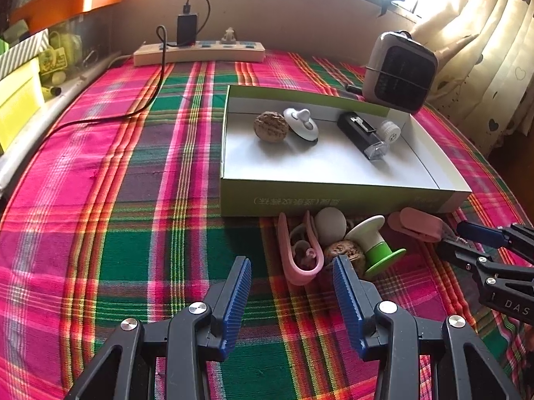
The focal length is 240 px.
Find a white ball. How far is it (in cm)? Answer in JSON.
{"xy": [330, 223], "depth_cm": 15.0}
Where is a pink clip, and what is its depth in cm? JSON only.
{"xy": [296, 276], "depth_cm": 13.0}
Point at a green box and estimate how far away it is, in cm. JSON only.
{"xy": [287, 185], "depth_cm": 14.8}
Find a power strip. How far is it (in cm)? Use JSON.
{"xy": [204, 50], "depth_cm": 34.9}
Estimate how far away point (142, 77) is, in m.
0.29
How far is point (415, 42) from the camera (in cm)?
27.9
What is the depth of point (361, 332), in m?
0.07
